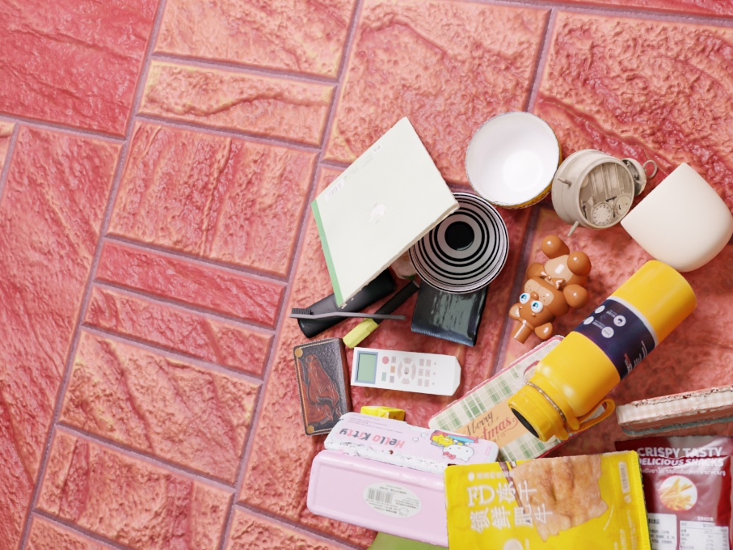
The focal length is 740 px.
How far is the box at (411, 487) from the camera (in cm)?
83.9
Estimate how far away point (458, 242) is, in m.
0.868
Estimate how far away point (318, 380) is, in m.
0.983
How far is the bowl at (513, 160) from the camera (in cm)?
91.4
